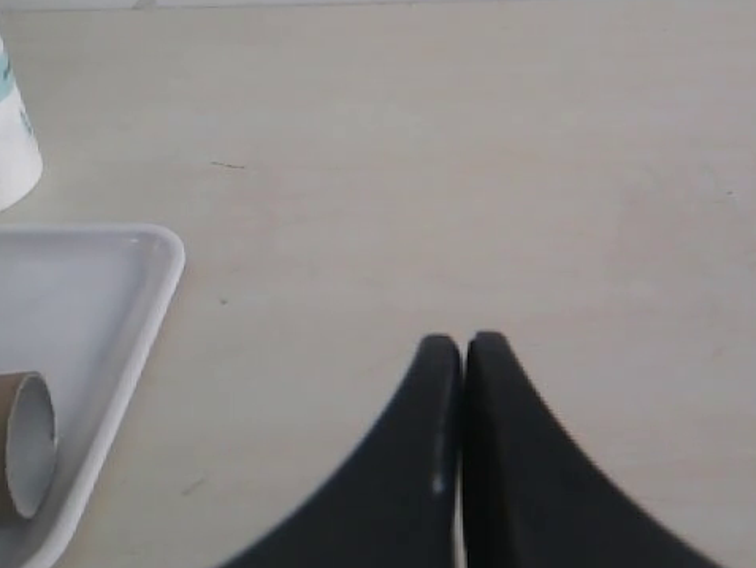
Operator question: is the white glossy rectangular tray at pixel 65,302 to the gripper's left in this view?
yes
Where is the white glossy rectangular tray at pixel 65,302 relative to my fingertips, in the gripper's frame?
7.2 inches left, 4.2 inches down and 8.7 inches forward
